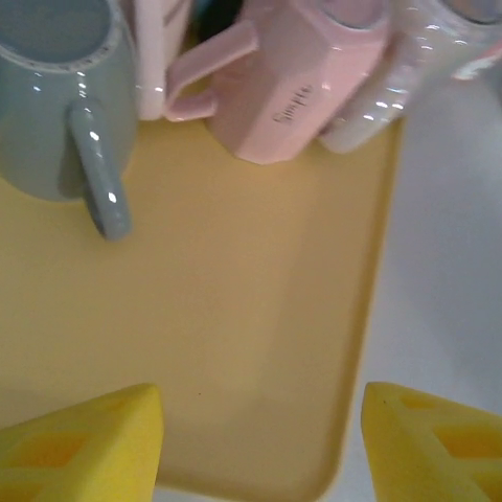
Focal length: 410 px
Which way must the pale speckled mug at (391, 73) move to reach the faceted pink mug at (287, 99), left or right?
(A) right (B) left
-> B
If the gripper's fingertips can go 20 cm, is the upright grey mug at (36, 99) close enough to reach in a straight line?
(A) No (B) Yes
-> B
